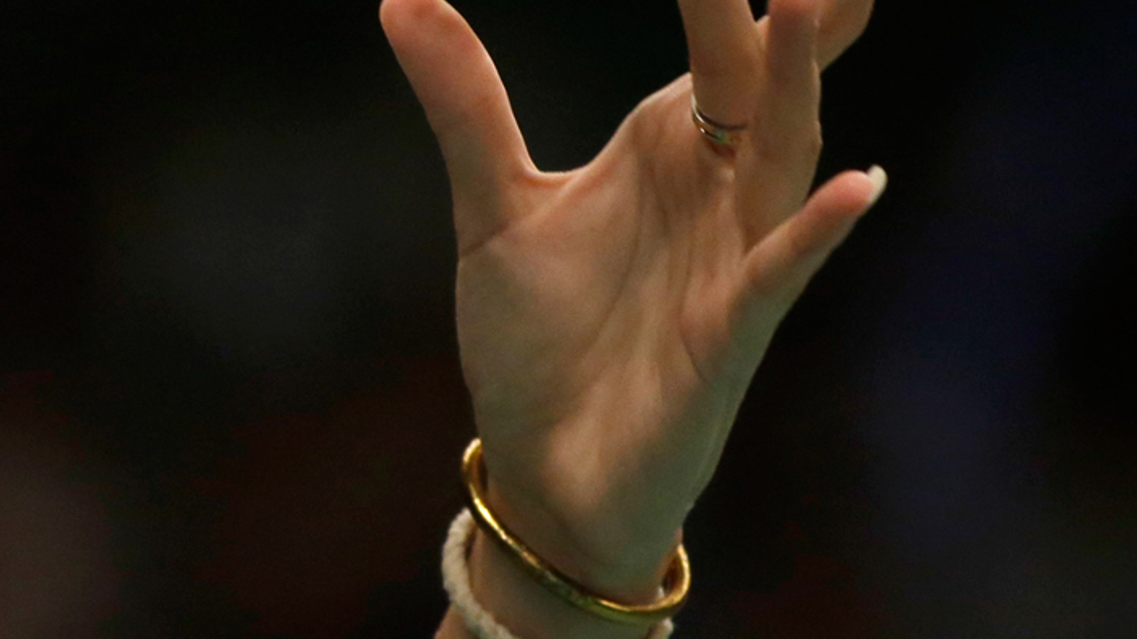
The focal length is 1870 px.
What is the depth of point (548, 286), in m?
0.372
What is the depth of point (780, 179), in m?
0.330
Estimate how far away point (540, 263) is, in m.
0.373
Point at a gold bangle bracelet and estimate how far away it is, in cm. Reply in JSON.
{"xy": [562, 583], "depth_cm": 36.0}
